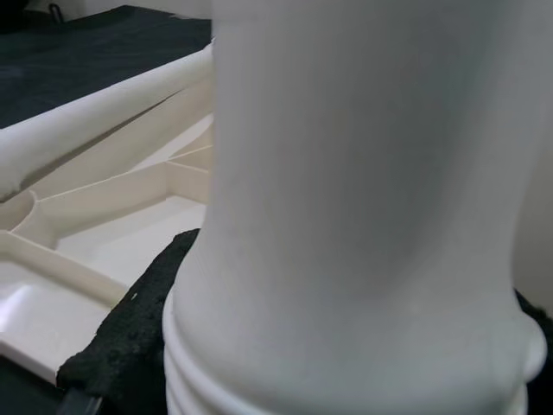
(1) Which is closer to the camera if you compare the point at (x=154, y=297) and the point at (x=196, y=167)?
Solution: the point at (x=154, y=297)
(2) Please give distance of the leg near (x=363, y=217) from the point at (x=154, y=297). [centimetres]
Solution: around 5 centimeters
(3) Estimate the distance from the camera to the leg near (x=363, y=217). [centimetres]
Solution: around 6 centimeters
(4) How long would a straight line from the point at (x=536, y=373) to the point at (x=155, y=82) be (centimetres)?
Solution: around 35 centimeters
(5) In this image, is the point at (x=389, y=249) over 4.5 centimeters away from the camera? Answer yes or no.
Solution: yes
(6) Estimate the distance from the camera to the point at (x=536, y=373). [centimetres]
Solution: around 6 centimeters
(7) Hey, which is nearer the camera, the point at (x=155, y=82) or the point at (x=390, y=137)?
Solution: the point at (x=390, y=137)
